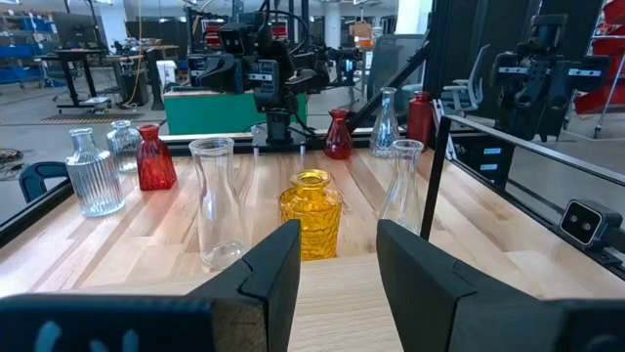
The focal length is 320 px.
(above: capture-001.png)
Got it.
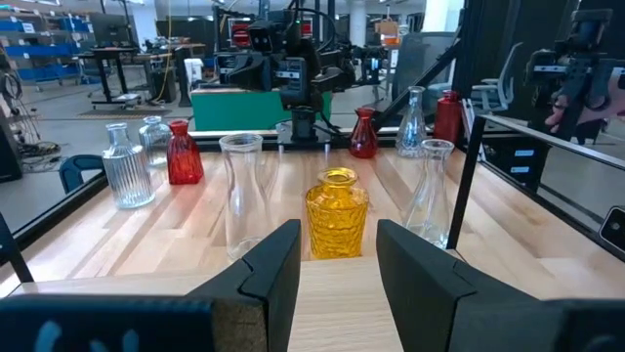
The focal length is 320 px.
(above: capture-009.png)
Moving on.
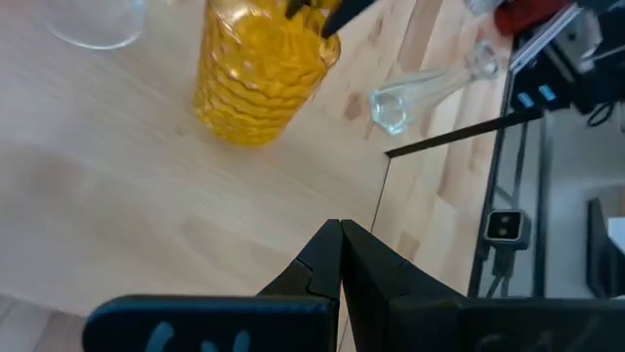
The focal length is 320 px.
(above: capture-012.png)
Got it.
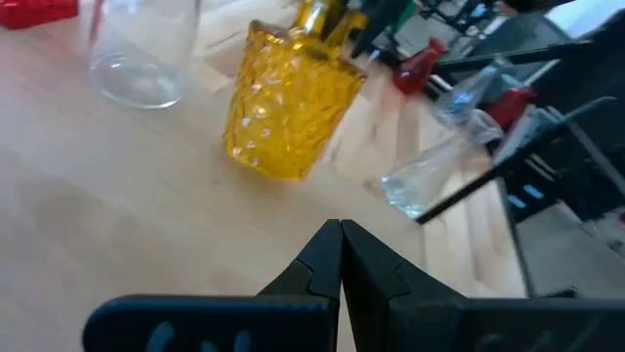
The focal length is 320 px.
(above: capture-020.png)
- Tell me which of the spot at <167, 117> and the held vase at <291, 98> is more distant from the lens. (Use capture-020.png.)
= spot at <167, 117>
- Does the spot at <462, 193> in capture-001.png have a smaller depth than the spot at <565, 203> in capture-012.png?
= yes
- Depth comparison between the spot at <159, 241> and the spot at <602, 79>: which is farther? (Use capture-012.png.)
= spot at <602, 79>
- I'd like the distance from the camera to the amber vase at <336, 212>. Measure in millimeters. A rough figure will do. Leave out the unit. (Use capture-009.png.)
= 343
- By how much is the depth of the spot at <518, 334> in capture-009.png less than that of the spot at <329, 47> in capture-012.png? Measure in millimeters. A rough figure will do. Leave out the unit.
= 112
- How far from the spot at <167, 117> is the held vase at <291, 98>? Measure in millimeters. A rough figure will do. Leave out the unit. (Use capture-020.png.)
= 93
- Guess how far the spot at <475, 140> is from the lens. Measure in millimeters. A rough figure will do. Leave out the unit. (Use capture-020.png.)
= 310
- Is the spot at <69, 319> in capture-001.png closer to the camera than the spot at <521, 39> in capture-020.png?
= yes
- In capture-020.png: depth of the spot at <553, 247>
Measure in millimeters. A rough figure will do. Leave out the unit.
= 2669
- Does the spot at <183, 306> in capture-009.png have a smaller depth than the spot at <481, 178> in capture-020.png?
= yes
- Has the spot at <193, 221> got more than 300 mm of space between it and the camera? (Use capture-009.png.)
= yes
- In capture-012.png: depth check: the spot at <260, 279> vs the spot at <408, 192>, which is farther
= spot at <408, 192>
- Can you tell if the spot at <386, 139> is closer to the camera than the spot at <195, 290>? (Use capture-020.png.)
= no
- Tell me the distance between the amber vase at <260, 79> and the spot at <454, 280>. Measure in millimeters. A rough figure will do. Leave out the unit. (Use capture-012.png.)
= 360
